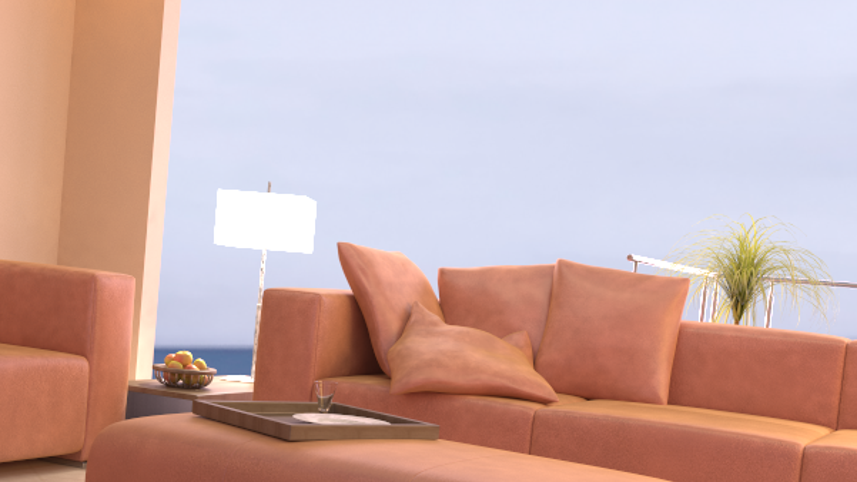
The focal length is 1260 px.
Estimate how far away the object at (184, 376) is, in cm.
461.2
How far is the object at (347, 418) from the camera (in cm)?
304.8
